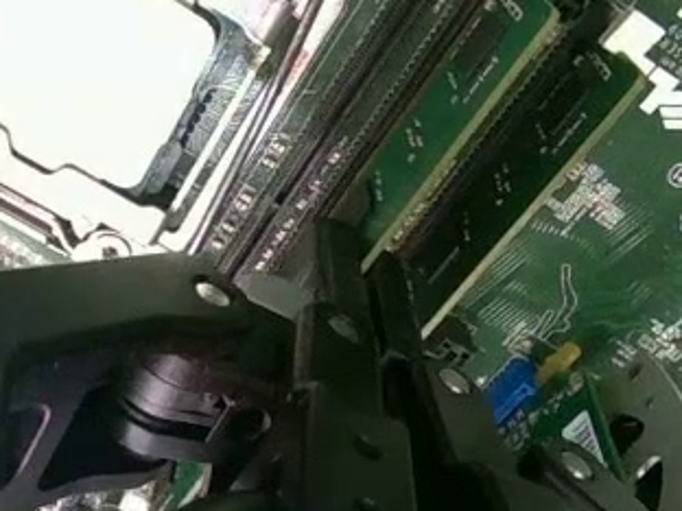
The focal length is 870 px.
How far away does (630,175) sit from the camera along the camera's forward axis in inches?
6.88

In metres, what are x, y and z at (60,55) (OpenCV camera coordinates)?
(-0.052, -0.037, 0.160)

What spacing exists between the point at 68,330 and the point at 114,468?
2.0 centimetres

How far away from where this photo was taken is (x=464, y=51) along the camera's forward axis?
16.0 centimetres

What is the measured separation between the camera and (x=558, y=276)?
18.6 centimetres

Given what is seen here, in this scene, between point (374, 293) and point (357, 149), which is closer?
point (374, 293)

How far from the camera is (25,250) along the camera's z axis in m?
0.187

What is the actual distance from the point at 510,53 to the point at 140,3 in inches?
2.56

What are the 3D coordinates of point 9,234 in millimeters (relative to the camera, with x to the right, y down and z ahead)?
(-72, -5, 185)

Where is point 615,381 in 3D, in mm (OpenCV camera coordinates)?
(53, 25, 170)

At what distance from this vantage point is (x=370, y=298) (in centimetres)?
14.6

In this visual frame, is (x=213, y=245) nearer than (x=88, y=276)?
No

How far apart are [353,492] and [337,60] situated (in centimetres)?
10.0

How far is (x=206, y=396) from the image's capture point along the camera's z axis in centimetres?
11.0

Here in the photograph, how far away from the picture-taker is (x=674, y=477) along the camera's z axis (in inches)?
5.59

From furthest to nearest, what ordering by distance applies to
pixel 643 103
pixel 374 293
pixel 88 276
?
pixel 643 103 → pixel 374 293 → pixel 88 276

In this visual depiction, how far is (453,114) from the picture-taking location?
0.154m

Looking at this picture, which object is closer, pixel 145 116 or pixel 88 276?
pixel 88 276

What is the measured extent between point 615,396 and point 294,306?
0.071 meters

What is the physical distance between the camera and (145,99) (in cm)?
16.4

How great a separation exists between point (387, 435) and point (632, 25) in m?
0.082

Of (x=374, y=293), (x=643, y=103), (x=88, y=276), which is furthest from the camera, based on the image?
(x=643, y=103)
